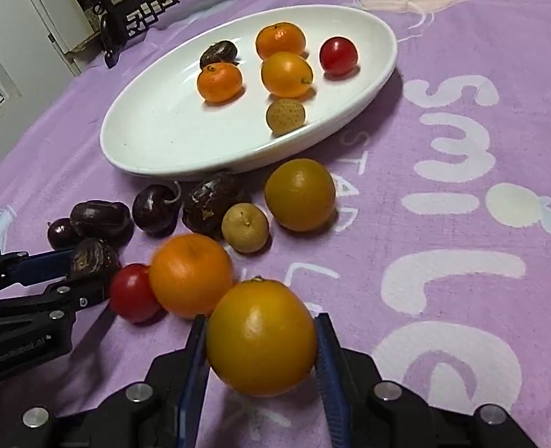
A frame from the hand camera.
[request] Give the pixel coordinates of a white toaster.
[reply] not in view
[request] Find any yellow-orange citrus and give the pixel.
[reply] (261,344)
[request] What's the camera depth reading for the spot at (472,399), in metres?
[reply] 0.108
